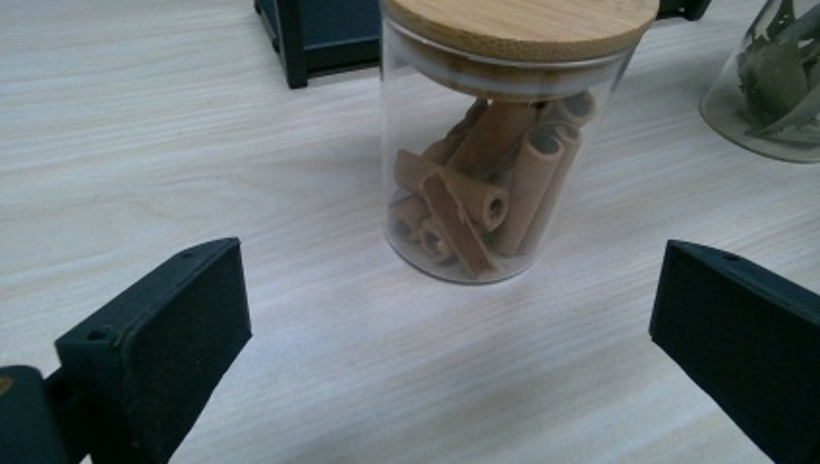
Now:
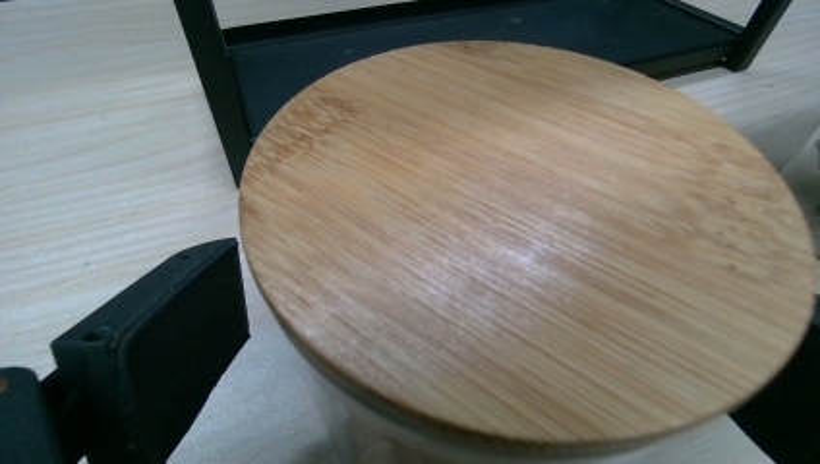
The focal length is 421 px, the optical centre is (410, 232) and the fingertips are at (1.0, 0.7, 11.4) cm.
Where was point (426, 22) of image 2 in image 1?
out of view
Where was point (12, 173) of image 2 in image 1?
[102, 74]
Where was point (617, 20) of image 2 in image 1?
out of view
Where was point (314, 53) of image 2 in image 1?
out of view
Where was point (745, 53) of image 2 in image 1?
[698, 5]
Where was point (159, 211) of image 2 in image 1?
[229, 102]
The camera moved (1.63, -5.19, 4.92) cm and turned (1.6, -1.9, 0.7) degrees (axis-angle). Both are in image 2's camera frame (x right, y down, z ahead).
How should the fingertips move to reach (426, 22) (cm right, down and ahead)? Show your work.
Match in image 1: out of view, so can't triangulate
Estimated depth ≈ 25.4 cm
Right of the camera = (x − centre x) × depth ÷ focal length = (426 − 410) × 25.4 ÷ 421 = 1.0 cm
Down from the camera = (y − centre y) × depth ÷ focal length = (22 − 232) × 25.4 ÷ 421 = -12.7 cm
Offset = (right, down, depth) − fingertips = (1.0, -12.7, 25.4) − (1.0, 0.7, 11.4) = (0.0, -13.4, 14.0) cm
Between the fingers? no
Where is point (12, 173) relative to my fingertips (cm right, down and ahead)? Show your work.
Match in image 1: (102, 74)
Lens distortion: small
With the camera's turn undone = (102, 74) rotated by (-1.6, 1.9, -0.7) degrees = (124, 94)
Parallax in x = 124 − 12 = 112 px
Pixels from centre = 124 − 410 = -286 px
Depth = (focal length × move right − pixels from centre × move ahead) ÷ parallax = (421 × 1.63 − (-286) × 4.92) ÷ 112 = (686.23 − (-1407.12)) ÷ 112 = 2093.35 ÷ 112 = 18.7 cm
Right of the camera = (x − centre x) × depth ÷ focal length = (12 − 410) × 18.7 ÷ 421 = -17.7 cm
Down from the camera = (y − centre y) × depth ÷ focal length = (173 − 232) × 18.7 ÷ 421 = -2.6 cm
Offset = (right, down, depth) − fingertips = (-17.7, -2.6, 18.7) − (1.0, 0.7, 11.4) = (-18.7, -3.3, 7.3) cm
Between the fingers? no
